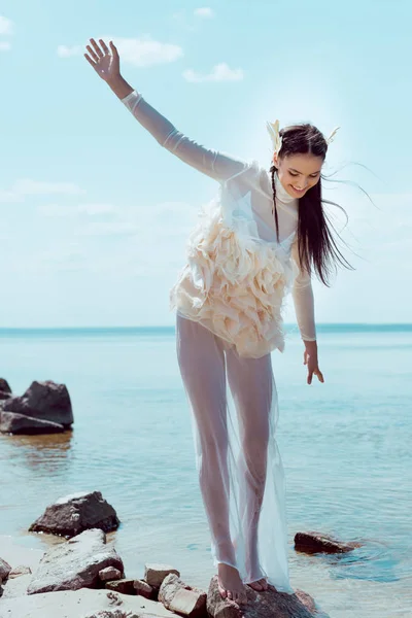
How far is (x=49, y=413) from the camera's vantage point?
38.0ft

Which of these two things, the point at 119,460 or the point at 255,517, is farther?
the point at 119,460

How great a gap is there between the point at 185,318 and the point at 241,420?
53 cm

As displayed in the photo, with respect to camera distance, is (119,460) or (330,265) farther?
(119,460)

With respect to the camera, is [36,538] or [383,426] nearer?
[36,538]

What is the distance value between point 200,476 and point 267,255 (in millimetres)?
1031

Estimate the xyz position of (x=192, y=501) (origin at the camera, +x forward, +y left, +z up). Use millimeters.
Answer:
(7094, 116, -1602)

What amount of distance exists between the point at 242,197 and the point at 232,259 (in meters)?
0.29

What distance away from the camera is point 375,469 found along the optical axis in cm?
852

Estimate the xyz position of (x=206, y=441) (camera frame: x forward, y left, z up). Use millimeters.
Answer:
(3768, -2, -586)

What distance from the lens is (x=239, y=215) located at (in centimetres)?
371

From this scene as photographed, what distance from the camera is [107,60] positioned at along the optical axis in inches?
147

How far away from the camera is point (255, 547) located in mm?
3875

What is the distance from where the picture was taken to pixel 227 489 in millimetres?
3805

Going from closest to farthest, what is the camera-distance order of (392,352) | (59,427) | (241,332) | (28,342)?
(241,332)
(59,427)
(392,352)
(28,342)

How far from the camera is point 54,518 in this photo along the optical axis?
6082mm

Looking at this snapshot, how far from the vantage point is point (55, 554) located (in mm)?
4629

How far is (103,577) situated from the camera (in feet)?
14.1

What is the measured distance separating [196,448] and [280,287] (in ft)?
2.69

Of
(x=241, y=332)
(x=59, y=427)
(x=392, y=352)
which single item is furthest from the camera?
(x=392, y=352)

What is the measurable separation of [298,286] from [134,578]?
185cm

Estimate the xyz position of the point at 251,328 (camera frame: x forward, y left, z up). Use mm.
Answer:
(3693, -199, -83)

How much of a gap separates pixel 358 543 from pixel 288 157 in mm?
3282
